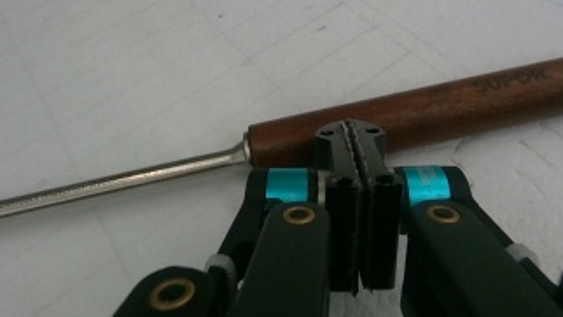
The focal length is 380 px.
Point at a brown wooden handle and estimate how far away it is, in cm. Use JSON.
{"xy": [432, 114], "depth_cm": 10.0}
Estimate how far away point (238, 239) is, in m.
0.073
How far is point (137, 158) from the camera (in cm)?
12.4
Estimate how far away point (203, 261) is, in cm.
10.0
